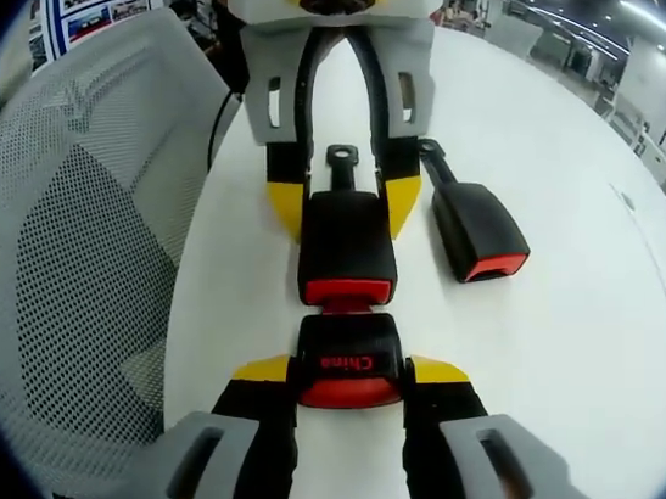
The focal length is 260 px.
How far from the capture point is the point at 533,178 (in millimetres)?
218

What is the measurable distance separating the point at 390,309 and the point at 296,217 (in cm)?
7.9

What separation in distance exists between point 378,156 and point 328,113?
17.6 cm

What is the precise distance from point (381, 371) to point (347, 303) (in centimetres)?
4.2

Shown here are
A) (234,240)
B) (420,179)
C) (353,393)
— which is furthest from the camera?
(234,240)

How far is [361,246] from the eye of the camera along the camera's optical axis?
137 mm

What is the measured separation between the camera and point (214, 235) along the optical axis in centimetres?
18.3

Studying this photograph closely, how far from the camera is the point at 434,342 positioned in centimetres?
14.1

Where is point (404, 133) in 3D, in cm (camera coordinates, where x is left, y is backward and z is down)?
(-3.7, -12.2, -6.1)

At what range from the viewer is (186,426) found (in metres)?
0.052

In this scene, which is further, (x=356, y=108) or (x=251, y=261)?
(x=356, y=108)

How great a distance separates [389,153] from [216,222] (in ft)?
0.459

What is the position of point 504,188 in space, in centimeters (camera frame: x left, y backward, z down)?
(-16.7, -20.6, -6.1)

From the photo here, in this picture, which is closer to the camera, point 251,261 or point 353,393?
point 353,393

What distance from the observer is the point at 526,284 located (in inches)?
6.35

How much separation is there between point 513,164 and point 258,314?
29.2 cm

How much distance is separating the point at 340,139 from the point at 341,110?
2.63 inches

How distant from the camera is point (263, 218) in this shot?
0.192 m

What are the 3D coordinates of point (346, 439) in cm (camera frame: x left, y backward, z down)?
(-0.6, -11.1, 10.2)

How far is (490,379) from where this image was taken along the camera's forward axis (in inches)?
4.94

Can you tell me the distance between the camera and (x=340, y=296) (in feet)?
0.443

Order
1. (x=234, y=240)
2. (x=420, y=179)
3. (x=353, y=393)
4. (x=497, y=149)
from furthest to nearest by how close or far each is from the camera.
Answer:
(x=497, y=149) > (x=234, y=240) > (x=420, y=179) > (x=353, y=393)

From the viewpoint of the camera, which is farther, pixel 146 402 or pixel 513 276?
pixel 513 276
